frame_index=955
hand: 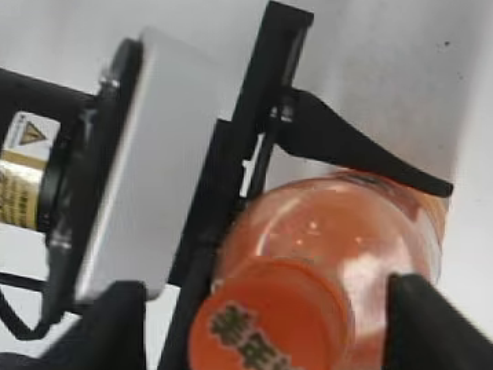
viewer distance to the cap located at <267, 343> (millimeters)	130
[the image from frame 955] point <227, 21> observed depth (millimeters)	374
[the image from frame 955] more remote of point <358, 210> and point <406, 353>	point <358, 210>
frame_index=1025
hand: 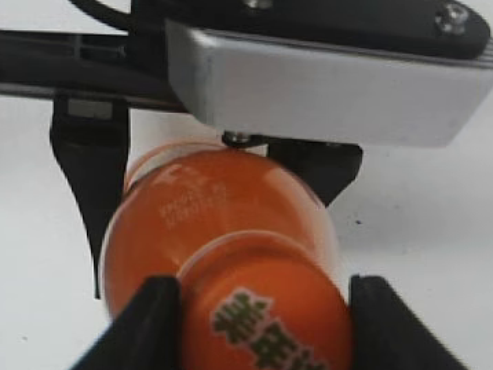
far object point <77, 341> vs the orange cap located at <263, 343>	point <77, 341>
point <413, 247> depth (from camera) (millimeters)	364
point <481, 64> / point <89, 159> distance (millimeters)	125
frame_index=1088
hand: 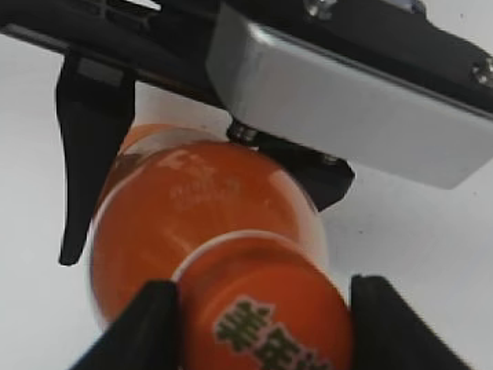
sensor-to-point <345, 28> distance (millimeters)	141
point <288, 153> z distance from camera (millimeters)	223
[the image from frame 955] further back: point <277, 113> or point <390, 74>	point <390, 74>
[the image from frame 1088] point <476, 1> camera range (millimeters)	360
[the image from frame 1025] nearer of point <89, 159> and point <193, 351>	point <193, 351>
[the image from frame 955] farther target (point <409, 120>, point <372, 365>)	point <409, 120>
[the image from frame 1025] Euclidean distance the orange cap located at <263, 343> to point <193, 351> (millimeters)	12
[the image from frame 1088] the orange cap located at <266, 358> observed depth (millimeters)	110
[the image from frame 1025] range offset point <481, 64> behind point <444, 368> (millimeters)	60
